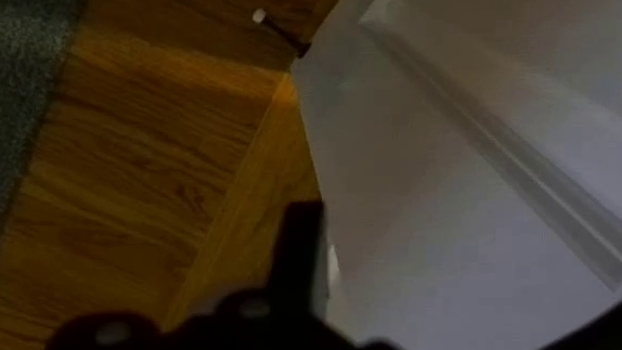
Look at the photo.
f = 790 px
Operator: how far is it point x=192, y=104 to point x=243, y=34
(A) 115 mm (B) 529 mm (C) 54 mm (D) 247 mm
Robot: (A)
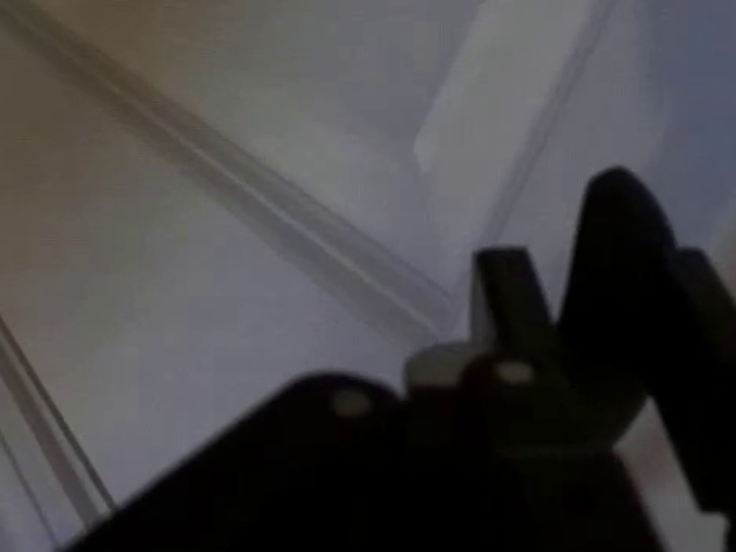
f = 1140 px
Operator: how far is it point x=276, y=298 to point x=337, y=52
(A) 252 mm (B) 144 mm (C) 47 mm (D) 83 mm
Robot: (D)
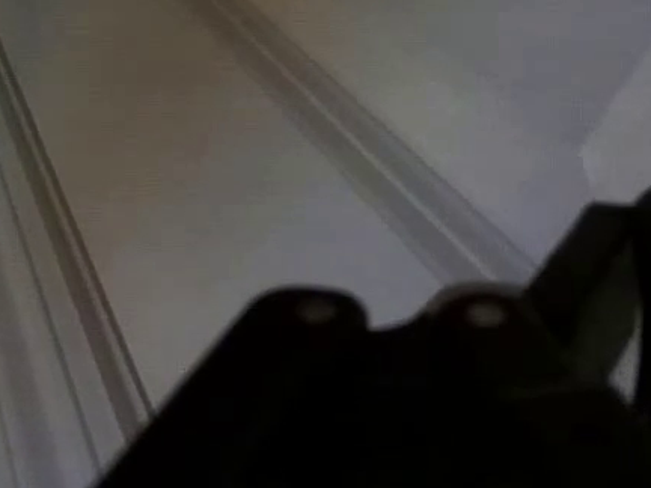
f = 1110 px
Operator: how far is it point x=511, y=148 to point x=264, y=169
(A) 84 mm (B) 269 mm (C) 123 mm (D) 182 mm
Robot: (C)
